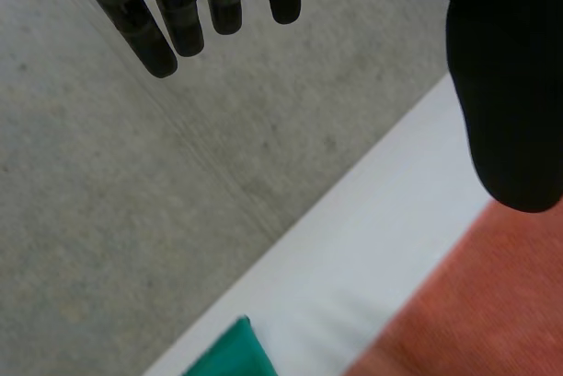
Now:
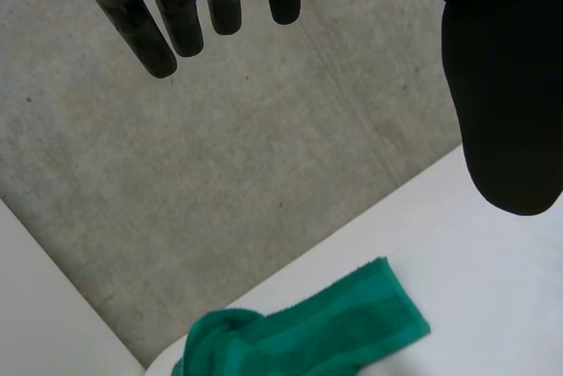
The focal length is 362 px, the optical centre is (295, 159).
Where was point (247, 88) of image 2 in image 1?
[97, 164]
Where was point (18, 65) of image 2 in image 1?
out of view
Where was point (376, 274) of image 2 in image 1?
[237, 338]
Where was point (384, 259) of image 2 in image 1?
[246, 320]
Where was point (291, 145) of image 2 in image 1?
[154, 217]
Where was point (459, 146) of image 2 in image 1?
[327, 192]
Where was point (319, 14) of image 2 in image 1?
[169, 85]
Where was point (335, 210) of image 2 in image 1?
[212, 279]
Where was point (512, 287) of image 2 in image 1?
[353, 318]
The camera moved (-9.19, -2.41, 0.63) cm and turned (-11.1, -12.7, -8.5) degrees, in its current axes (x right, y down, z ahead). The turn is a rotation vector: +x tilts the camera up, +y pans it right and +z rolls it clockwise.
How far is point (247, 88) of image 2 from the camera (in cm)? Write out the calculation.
Match in image 1: (97, 164)
Lens distortion: small
With the camera's turn undone = (97, 164) rotated by (11.1, 12.7, 8.5) degrees = (194, 74)
Disparity in x = 194 − 247 = -53 px
Pixels from centre = 194 − 295 = -101 px
Depth = (focal length × move right − pixels from centre × move ahead) ÷ disparity = (362 × (-9.19) − (-101) × 0.63) ÷ (-53) = (-3326.78 − (-63.63)) ÷ (-53) = -3263.15 ÷ (-53) = 61.6 cm
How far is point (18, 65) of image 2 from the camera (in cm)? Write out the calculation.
Match in image 1: out of view, so can't triangulate
Depth by eye ≈ 55.1 cm
